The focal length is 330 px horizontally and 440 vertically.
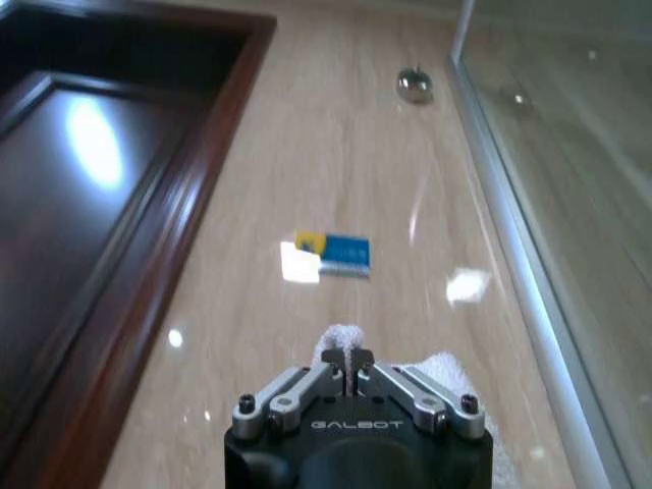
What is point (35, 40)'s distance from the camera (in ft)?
3.287

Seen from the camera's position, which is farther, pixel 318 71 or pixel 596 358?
pixel 318 71

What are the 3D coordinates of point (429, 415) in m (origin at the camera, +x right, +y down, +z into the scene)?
(0.039, 0.047, 0.127)

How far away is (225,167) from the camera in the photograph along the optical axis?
0.624m

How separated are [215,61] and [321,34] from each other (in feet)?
1.095

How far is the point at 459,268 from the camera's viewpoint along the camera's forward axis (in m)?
0.515

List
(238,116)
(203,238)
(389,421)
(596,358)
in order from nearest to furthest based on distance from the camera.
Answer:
(389,421), (596,358), (203,238), (238,116)

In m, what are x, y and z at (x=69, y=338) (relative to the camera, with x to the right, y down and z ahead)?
(-0.405, 0.103, 0.515)

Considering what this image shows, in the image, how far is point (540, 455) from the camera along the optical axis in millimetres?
362

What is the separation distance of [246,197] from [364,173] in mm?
225

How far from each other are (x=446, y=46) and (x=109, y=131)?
0.996 m

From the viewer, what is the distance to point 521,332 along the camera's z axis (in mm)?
453

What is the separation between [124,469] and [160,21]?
38.36 inches

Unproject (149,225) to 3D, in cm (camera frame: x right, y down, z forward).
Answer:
(-35.9, -3.8, 66.1)

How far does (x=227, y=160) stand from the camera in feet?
2.095

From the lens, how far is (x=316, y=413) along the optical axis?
0.141 metres

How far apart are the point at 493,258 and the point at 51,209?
0.851 meters

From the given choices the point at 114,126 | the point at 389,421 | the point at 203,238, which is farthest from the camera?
the point at 114,126

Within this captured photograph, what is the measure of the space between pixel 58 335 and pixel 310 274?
405 millimetres

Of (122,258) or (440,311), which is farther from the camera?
(122,258)

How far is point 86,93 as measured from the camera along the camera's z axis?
3.095 ft

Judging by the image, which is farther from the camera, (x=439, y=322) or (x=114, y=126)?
(x=114, y=126)

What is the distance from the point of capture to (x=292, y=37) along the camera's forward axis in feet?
3.307
